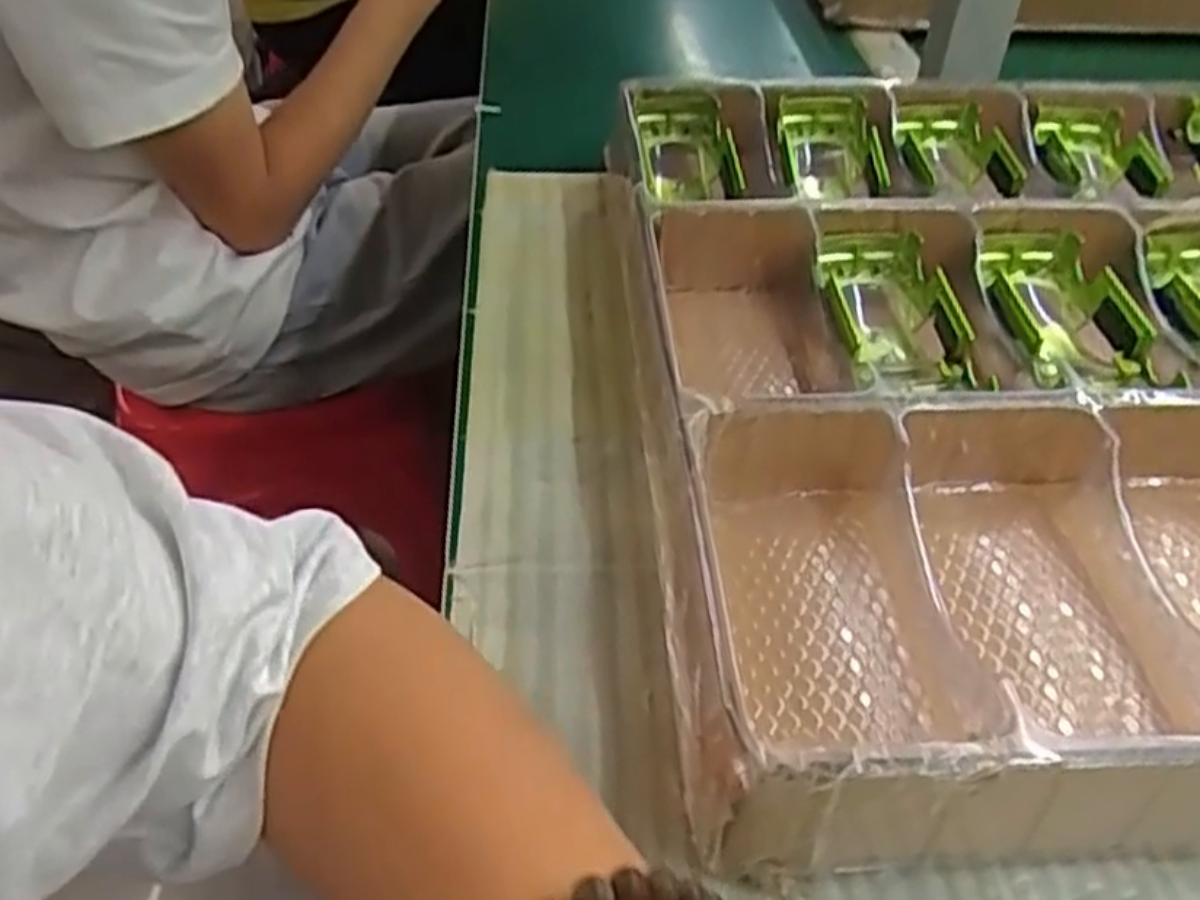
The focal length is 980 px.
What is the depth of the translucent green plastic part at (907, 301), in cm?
45.4
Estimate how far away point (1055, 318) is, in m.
0.441
